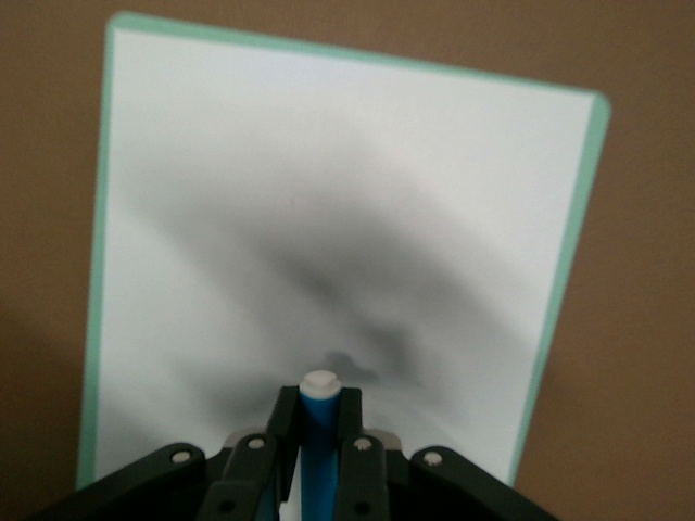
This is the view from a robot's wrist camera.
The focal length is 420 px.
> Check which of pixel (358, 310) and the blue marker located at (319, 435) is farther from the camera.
Pixel (358, 310)
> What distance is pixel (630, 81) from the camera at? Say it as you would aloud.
Seven inches
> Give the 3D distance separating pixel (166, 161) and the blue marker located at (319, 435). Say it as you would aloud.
Five inches
